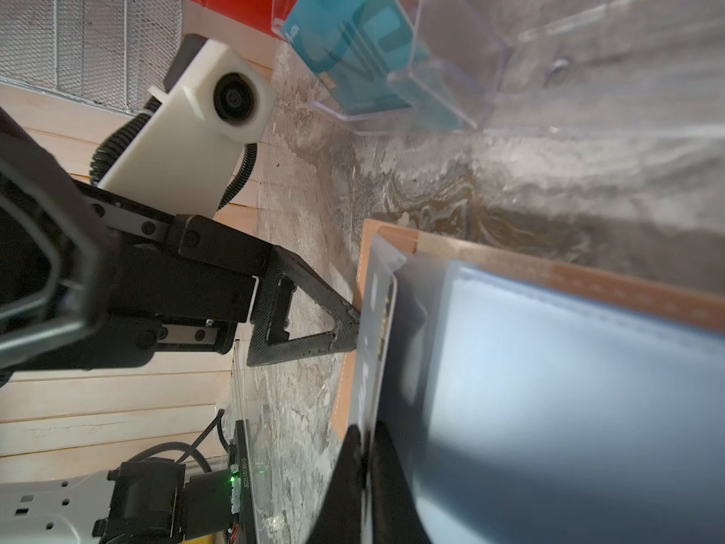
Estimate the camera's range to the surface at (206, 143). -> 14.2 centimetres
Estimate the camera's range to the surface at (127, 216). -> 12.9 centimetres
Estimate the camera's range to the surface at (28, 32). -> 36.6 centimetres
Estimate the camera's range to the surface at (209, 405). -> 68.6 centimetres
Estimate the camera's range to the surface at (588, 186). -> 6.3 centimetres
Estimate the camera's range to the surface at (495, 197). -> 8.5 centimetres
